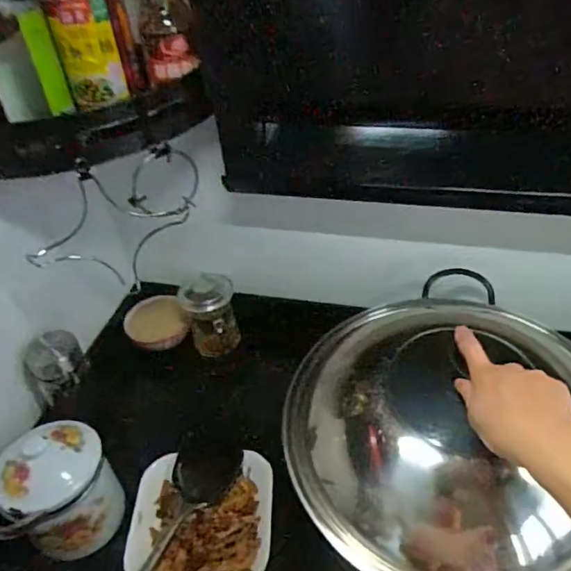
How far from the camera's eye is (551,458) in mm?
381

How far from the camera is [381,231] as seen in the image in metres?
1.010

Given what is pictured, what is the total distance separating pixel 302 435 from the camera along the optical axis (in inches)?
23.73

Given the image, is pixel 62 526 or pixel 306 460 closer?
pixel 306 460

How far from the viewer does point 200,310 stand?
0.904m

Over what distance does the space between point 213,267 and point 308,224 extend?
0.623 ft

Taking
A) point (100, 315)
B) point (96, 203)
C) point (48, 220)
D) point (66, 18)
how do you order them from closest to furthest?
point (66, 18) < point (48, 220) < point (96, 203) < point (100, 315)

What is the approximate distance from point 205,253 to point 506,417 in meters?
0.578

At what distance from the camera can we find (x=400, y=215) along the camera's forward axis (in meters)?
1.002

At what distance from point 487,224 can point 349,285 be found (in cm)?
28.6

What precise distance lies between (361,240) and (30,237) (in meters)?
0.554

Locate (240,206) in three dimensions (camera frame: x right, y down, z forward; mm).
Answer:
(-75, -130, 899)

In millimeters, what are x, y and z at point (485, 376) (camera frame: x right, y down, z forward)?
(170, 77, 462)

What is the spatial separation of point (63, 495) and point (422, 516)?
40.7 cm

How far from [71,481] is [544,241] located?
2.879 ft

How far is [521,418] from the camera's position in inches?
16.44

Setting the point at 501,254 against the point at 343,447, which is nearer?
the point at 343,447

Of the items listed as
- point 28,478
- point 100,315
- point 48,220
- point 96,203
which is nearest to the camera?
point 28,478

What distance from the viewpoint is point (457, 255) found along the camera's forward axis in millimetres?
1032

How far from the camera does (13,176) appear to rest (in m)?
0.737

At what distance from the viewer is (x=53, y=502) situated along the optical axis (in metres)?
0.633

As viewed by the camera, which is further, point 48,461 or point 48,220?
point 48,220

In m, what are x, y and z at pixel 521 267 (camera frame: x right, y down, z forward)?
(0.448, -0.034, 1.027)
